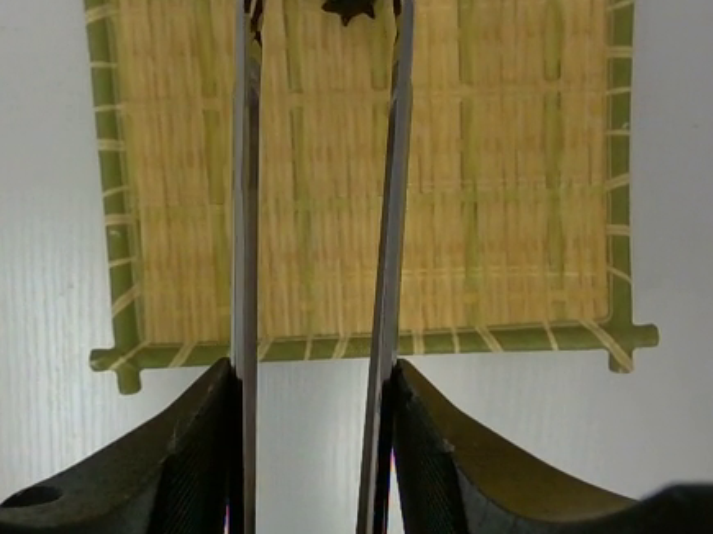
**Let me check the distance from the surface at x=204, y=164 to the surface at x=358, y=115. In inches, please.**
2.6

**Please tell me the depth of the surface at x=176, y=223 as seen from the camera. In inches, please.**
10.2

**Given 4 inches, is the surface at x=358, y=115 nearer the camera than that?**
no

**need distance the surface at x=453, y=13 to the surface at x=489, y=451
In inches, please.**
8.2

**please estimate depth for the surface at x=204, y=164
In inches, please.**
10.2

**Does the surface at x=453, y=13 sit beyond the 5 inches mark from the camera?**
yes

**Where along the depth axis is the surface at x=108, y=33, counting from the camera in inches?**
9.7

